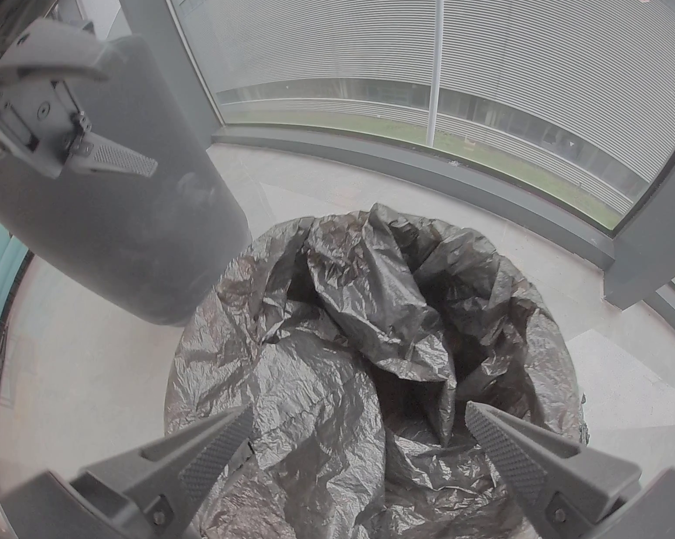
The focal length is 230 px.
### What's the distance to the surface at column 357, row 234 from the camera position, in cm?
I'd say 13.8 cm.

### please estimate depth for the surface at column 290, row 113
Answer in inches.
Close to 26.6 in.

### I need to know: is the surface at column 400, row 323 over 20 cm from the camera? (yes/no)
No

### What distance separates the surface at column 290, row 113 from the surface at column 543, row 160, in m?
Looks like 0.720 m.

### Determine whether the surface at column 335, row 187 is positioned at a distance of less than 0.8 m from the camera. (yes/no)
Yes

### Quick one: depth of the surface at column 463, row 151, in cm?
The camera is 45.6 cm from the surface at column 463, row 151.

